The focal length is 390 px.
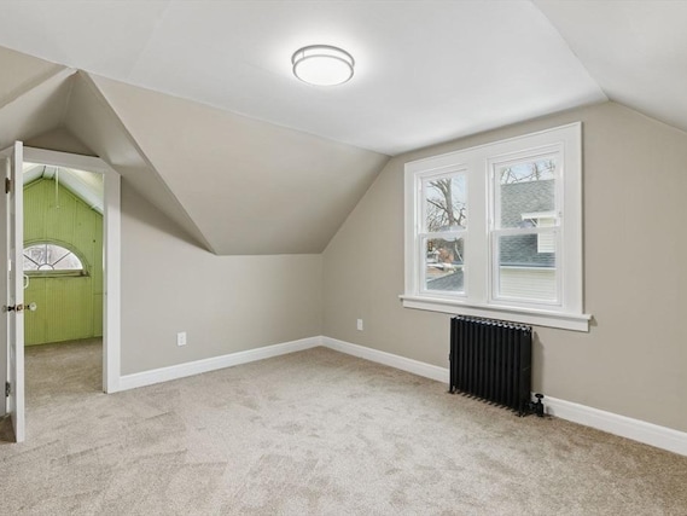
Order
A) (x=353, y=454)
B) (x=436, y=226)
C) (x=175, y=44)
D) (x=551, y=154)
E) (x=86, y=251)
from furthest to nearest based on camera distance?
1. (x=86, y=251)
2. (x=436, y=226)
3. (x=551, y=154)
4. (x=353, y=454)
5. (x=175, y=44)

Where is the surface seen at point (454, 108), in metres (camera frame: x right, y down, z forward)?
(0.79, -1.06, 2.76)

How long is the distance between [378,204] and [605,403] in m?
2.71

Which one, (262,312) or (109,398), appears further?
(262,312)

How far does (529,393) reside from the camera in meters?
2.97

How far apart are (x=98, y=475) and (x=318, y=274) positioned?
3.23 metres

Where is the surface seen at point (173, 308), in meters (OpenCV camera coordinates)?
(-1.65, 0.49, 3.88)

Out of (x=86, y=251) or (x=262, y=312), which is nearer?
(x=262, y=312)

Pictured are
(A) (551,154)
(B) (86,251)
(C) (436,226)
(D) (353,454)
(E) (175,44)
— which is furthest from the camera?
(B) (86,251)

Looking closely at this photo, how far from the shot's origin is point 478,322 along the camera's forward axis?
3295 mm

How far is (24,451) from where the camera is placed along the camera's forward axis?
2466 mm

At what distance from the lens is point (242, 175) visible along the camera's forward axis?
340cm

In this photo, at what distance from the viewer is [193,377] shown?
12.7 feet

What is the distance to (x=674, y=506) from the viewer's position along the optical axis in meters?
1.85

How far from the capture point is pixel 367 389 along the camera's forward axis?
3.48 meters

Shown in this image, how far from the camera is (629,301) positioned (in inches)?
101

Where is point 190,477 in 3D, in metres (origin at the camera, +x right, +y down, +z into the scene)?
(-0.83, 1.19, 2.16)

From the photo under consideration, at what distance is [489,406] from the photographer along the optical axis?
10.1ft

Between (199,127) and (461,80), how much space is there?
1813 mm

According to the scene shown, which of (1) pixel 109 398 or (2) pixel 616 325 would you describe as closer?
(2) pixel 616 325

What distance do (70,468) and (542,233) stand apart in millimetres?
3483

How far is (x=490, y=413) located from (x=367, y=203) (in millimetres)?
2491

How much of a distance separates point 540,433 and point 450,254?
1.70 metres
